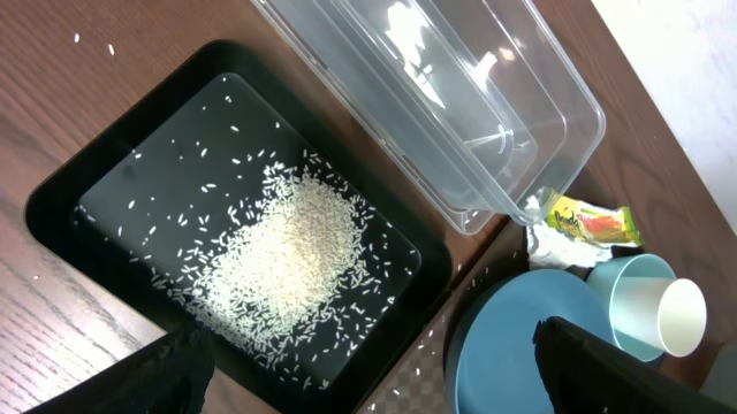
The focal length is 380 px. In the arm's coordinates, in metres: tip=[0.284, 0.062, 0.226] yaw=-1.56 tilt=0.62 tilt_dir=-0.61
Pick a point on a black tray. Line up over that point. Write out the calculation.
Black tray: pixel (93, 177)
Going straight down, the gripper lands at: (262, 255)
Gap right in the image ≈ -0.118 m
Gap up in the image ≈ 0.059 m
Image right, in the arm's axes = (cos(yaw), sin(yaw)) = (cos(-1.56), sin(-1.56)) = (0.011, -1.000)
Image up, in the arm's axes = (-sin(yaw), cos(yaw)) = (1.000, 0.011)
Move = gap right · image right + gap up · image up = -0.118 · (0.011, -1.000) + 0.059 · (1.000, 0.011) = (0.058, 0.119) m
New position = tip + move = (0.284, 0.062) + (0.058, 0.119) = (0.342, 0.181) m
Length of the move = √(0.058² + 0.119²) = 0.132 m
Lined up before the move (within 0.02 m)? 0.132 ≥ 0.02, so no
